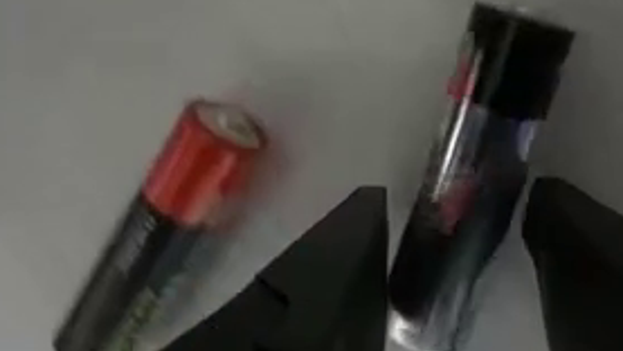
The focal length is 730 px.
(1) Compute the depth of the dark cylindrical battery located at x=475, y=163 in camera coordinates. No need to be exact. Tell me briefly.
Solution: That's 4 inches.
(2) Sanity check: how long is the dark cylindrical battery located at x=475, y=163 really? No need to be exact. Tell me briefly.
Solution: close to 2 inches
